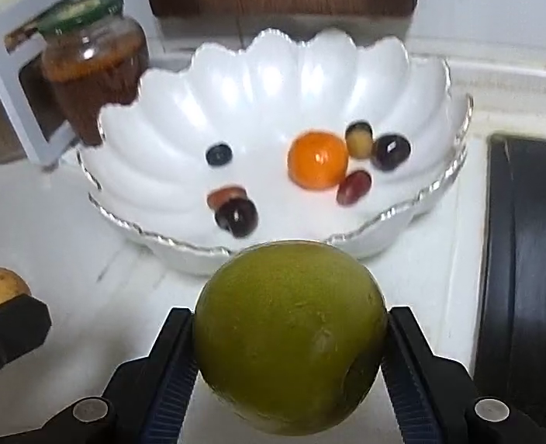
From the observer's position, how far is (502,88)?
394 millimetres

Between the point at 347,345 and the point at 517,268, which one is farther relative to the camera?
the point at 517,268

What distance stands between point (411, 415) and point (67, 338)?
0.270 m

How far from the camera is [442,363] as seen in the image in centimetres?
9.4

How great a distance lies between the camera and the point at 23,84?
39.6 cm

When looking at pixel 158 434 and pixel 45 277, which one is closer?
pixel 158 434

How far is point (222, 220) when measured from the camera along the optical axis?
0.325m

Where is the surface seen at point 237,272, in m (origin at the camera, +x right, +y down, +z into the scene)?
(-0.008, 0.012, 0.112)

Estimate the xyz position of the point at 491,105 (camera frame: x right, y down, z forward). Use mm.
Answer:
(205, -107, 408)

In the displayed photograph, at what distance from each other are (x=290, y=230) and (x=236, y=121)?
15.1 centimetres

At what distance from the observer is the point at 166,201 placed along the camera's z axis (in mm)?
364

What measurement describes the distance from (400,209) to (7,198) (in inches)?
15.45

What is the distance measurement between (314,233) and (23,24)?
335 mm

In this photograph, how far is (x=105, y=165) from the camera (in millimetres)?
342

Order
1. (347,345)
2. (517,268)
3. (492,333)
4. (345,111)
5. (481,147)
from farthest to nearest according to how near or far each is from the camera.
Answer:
(345,111), (481,147), (517,268), (492,333), (347,345)

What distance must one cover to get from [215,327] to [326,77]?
0.369m

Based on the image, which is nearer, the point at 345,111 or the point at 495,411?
the point at 495,411

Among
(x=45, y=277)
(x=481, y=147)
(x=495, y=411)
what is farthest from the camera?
(x=481, y=147)

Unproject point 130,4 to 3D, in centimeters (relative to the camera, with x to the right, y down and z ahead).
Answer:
(-16.7, -24.8, 49.5)

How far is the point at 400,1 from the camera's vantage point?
14.00 inches

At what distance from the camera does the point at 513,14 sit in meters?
0.356

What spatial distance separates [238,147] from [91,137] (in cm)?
14.4

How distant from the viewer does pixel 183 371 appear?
0.104 meters
